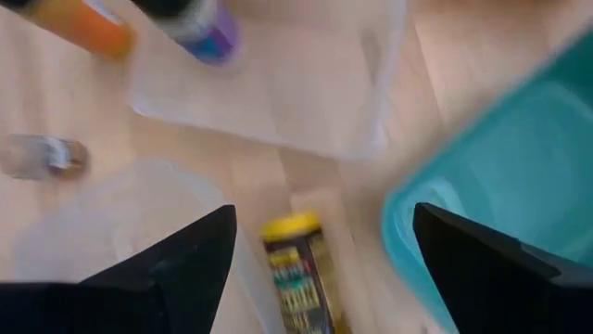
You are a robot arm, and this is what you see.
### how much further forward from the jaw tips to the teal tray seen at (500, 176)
Around 0.126 metres

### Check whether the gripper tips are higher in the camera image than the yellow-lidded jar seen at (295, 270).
Yes

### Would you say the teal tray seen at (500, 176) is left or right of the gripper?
Right

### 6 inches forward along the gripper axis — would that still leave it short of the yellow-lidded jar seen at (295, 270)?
No

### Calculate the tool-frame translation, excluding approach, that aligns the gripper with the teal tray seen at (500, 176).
0.153 metres to the right, 0.035 metres down

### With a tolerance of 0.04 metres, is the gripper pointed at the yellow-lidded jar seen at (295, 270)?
No

